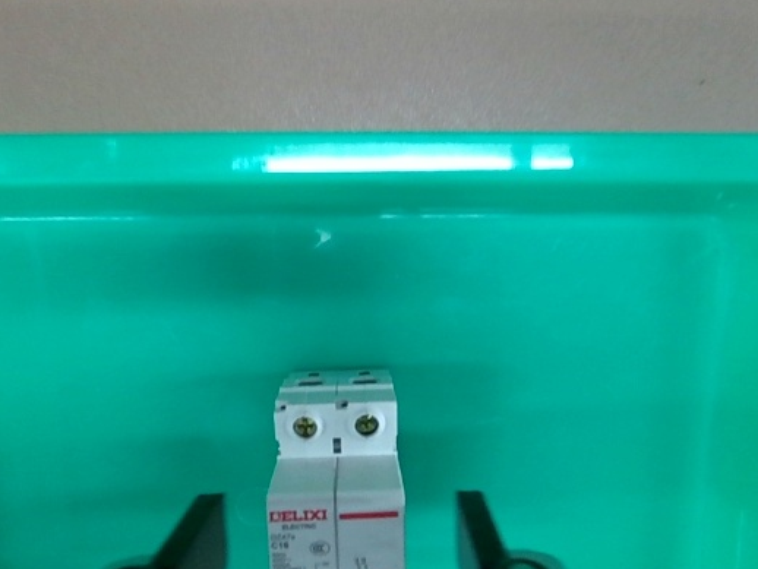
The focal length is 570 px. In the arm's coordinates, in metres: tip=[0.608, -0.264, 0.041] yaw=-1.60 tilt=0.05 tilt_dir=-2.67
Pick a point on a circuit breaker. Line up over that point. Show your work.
Circuit breaker: pixel (335, 503)
Spot straight below the gripper: (339, 515)
Gap right in the image: about 0.001 m
Gap up in the image: about 0.013 m
Image right, in the arm's axes = (cos(yaw), sin(yaw)) = (cos(-1.60), sin(-1.60)) = (-0.029, -1.000)
Image up, in the arm's axes = (-sin(yaw), cos(yaw)) = (1.000, -0.029)
Move = gap right * image right + gap up * image up = 0.001 * (-0.029, -1.000) + 0.013 * (1.000, -0.029) = (0.013, -0.001) m
New position = tip + move = (0.608, -0.264) + (0.013, -0.001) = (0.621, -0.265) m
Length of the move = sqrt(0.013^2 + (-0.001)^2) = 0.013 m
Lined up to begin with (within 0.02 m)? 0.013 < 0.02, so yes
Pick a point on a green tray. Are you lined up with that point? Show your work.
Green tray: pixel (602, 315)
Spot straight below the gripper: (339, 515)
Gap right in the image: about 0.095 m
Gap up in the image: about 0.050 m
Image right, in the arm's axes = (cos(yaw), sin(yaw)) = (cos(-1.60), sin(-1.60)) = (-0.029, -1.000)
Image up, in the arm's axes = (-sin(yaw), cos(yaw)) = (1.000, -0.029)
Move = gap right * image right + gap up * image up = 0.095 * (-0.029, -1.000) + 0.050 * (1.000, -0.029) = (0.047, -0.096) m
New position = tip + move = (0.608, -0.264) + (0.047, -0.096) = (0.655, -0.360) m
Length of the move = sqrt(0.047^2 + (-0.096)^2) = 0.107 m
Lined up (within 0.02 m)? 0.107 >= 0.02, so no
